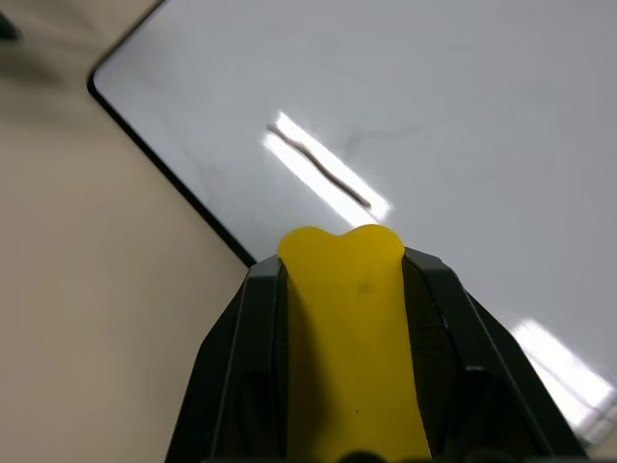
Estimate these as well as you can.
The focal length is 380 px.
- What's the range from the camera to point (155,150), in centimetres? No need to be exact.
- Roughly 19 centimetres.
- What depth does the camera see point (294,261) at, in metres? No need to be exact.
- Roughly 0.09 metres.
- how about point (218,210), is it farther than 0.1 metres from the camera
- Yep.
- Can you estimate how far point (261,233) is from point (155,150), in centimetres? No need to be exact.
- Roughly 7 centimetres.
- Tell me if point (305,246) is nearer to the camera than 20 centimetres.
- Yep.
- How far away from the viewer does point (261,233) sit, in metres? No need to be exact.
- Roughly 0.17 metres.
